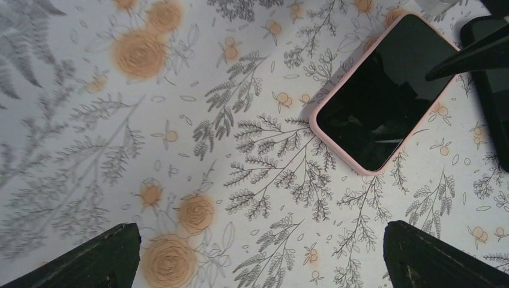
Seen from the wrist camera, if the gripper carried a box over to the black slab at pixel column 498, row 108, which way would the gripper move, right or left?
=> right
If a wipe transition reveals the image starting from the left edge, is the gripper revealed after or before the dark wedge at pixel column 480, row 53?
=> before
